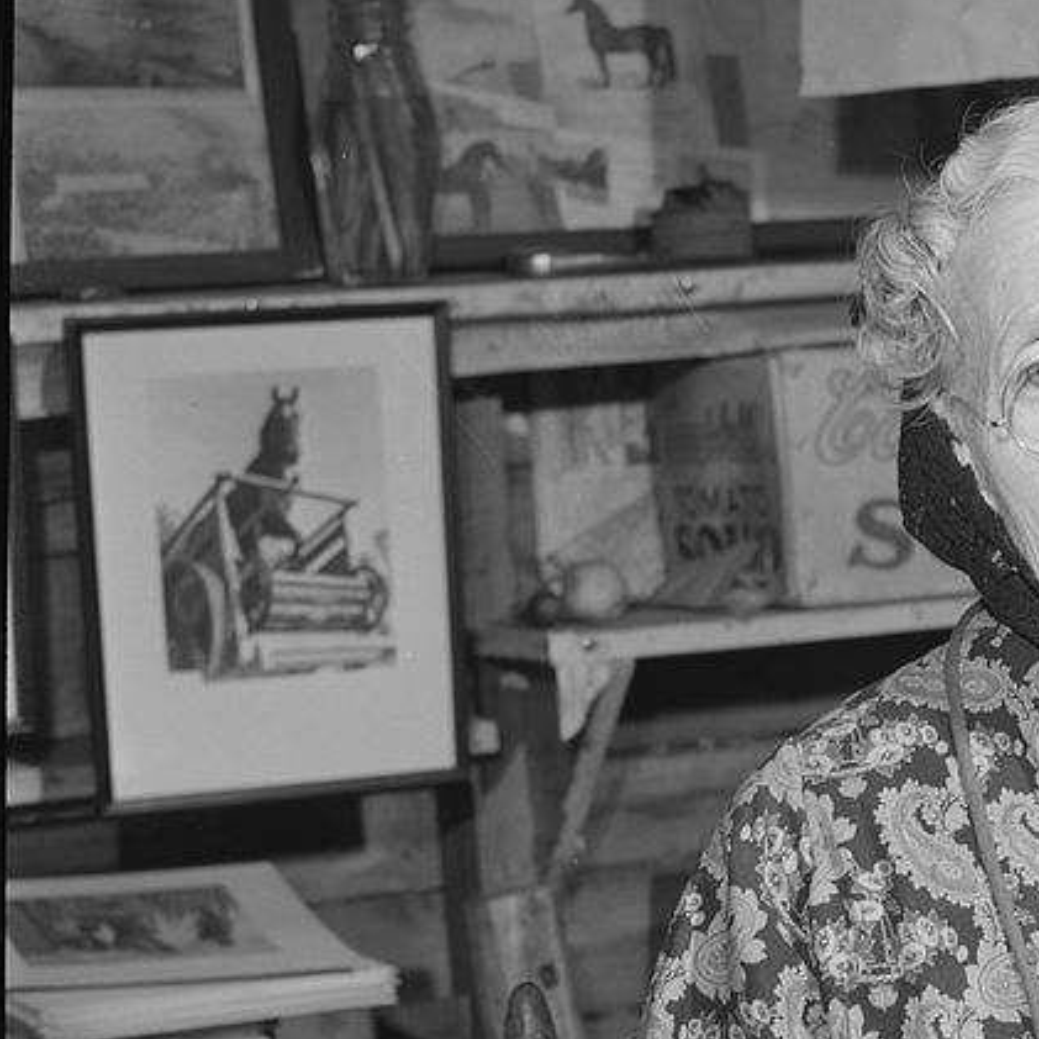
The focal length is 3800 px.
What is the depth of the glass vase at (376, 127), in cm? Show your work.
Opposite edges: (376, 2), (376, 287)
Physical span ≈ 20.5 cm
Span in pixels = 287 - 2 = 285 px
Distance from the camera = focal length · physical span / span in pixels = 3800 · 20.5 / 285 = 273.3 cm
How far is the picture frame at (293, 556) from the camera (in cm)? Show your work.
Opposite edges: (268, 309), (268, 802)
Physical span ≈ 33.8 cm
Span in pixels = 802 - 309 = 493 px
Distance from the camera = focal length · physical span / span in pixels = 3800 · 33.8 / 493 = 260.5 cm
